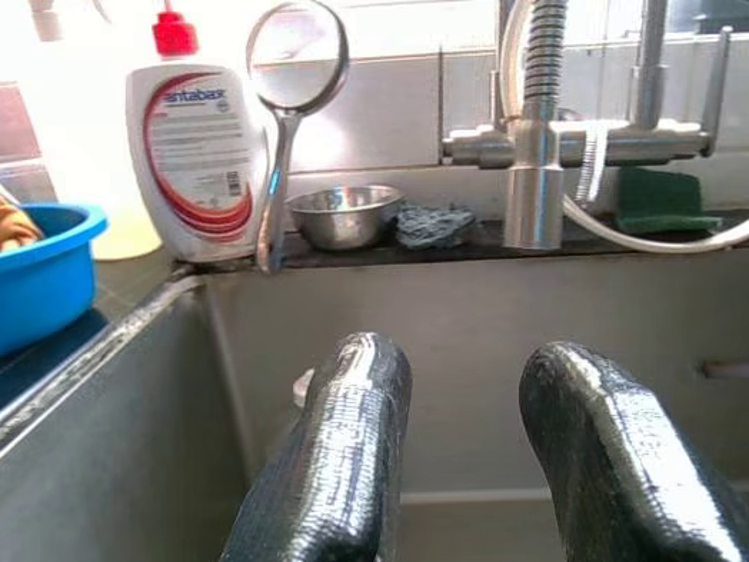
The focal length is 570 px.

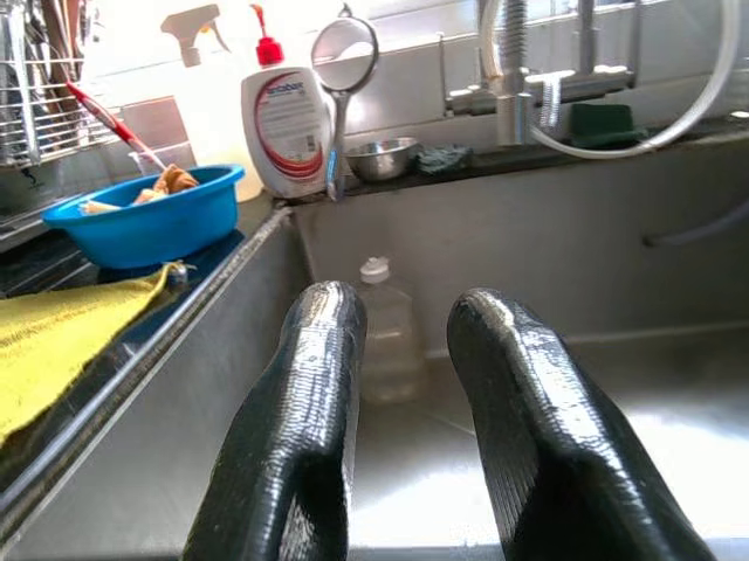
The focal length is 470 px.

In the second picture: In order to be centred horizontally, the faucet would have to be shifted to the left.
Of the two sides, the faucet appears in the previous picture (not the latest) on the right.
